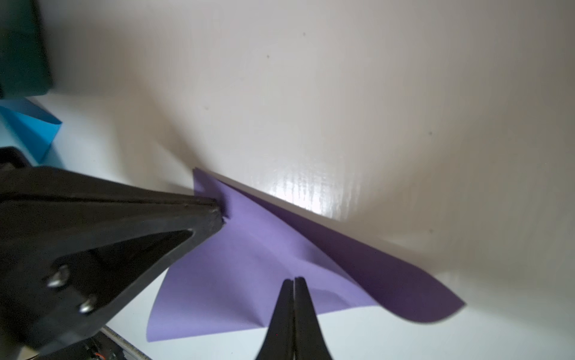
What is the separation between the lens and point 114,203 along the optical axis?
0.08 m

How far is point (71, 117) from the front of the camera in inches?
5.61

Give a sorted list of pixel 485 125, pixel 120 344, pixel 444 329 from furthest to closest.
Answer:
pixel 120 344 > pixel 444 329 > pixel 485 125

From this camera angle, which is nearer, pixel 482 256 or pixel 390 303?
pixel 482 256

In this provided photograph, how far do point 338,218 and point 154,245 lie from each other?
97 millimetres

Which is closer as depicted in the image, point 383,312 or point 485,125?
point 485,125

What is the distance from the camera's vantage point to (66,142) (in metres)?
0.16

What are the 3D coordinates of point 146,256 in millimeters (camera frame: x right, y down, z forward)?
(-74, 39, 105)

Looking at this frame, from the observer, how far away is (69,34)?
0.12m

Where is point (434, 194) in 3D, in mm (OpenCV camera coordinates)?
(53, 5, 72)

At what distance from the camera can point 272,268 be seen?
0.386 ft

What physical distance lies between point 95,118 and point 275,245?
0.14 meters

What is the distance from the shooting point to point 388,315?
0.316ft

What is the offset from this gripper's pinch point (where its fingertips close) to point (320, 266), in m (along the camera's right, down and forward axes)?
(0.015, -0.009, 0.005)

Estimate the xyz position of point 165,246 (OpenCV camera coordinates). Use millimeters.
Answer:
(-65, 34, 107)

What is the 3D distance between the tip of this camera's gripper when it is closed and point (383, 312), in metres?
0.05

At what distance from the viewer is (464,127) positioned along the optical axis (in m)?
0.06

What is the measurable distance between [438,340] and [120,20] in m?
0.20

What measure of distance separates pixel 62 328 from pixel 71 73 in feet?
0.44

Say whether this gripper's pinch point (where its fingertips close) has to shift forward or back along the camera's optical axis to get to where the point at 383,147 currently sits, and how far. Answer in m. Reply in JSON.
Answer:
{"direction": "back", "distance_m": 0.022}

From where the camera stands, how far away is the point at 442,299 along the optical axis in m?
0.08

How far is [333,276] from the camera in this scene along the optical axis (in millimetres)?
99

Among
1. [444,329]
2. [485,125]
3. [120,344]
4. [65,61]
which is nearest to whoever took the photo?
[485,125]

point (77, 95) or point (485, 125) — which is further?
point (77, 95)

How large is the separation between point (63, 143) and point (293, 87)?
19.8cm

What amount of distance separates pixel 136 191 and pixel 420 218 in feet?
0.40

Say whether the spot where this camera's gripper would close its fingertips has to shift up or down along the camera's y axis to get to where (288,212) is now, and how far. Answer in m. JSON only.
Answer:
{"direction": "up", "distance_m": 0.035}
